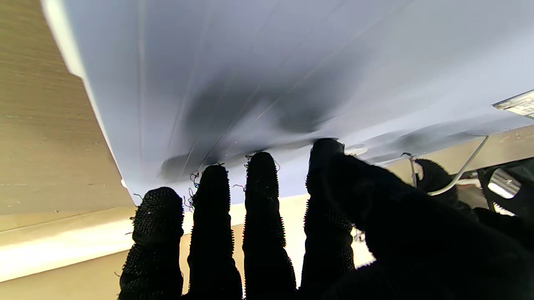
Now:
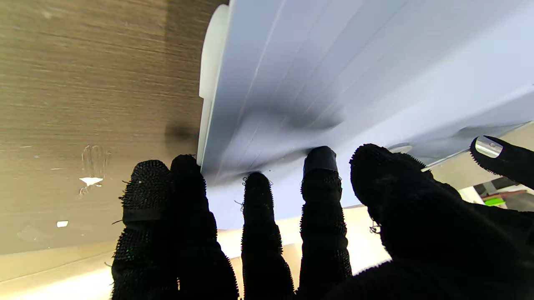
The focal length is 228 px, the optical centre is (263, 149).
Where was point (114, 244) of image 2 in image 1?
[54, 214]
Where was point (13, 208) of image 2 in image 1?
out of view
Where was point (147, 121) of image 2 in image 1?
[14, 101]
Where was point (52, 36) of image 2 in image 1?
out of view
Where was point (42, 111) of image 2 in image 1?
out of view
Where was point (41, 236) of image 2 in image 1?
out of view
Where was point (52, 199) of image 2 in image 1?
out of view
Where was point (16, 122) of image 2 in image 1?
out of view
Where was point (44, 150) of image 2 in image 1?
out of view
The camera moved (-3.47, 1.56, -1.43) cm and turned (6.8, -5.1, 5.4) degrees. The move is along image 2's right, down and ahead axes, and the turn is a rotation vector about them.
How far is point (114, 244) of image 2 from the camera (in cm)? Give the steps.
Same point in image 1: (54, 214)
Lens distortion: small
Corrected for the turn = (54, 214) rotated by (-6.8, 5.1, -5.4) degrees = (88, 257)
Shift in x = 88 - 114 = -26 px
Pixels from centre = 88 - 263 = -175 px
Depth = (focal length * move right - pixels from centre * move ahead) / shift = (228 * (-3.47) - (-175) * (-1.43)) / (-26) = (-791.16 - 250.25) / (-26) = -1041.41 / (-26) = 40.1 cm
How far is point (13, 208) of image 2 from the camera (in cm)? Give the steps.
Same point in image 1: out of view, so can't triangulate
Depth: about 17.9 cm
